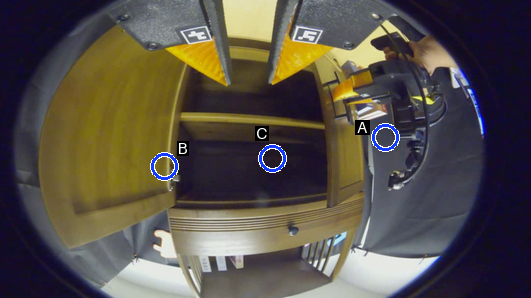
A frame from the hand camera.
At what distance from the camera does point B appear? 1.8 in.
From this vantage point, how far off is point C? 5.9 in.
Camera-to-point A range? 9.0 in.
